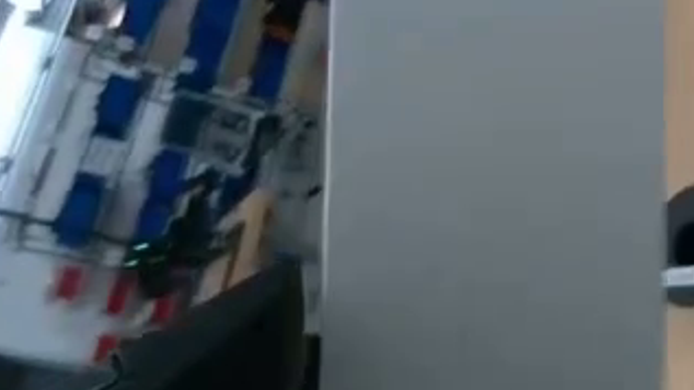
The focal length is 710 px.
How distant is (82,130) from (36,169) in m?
0.292

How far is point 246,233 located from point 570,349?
220.8 centimetres

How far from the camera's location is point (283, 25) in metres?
4.079

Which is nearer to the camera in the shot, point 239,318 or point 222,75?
point 239,318

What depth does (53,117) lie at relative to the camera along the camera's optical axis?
3.912 meters

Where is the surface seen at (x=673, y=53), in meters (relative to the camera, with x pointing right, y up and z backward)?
(0.222, 0.097, -0.452)

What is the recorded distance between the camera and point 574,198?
106 mm

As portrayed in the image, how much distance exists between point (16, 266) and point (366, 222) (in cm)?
395.2

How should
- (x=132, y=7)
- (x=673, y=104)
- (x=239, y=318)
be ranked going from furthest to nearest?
(x=132, y=7) > (x=673, y=104) > (x=239, y=318)

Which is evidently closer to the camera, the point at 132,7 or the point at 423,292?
the point at 423,292

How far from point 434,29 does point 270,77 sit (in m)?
4.006

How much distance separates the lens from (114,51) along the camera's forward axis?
3950 mm

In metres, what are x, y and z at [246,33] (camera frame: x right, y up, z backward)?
(-0.517, 0.859, -3.873)

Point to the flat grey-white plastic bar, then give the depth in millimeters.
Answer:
[491, 165], 106 millimeters

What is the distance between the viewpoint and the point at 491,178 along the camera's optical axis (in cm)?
10.6

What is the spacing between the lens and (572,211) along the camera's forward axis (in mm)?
105

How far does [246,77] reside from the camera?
152.74 inches

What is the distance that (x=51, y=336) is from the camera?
3716 mm
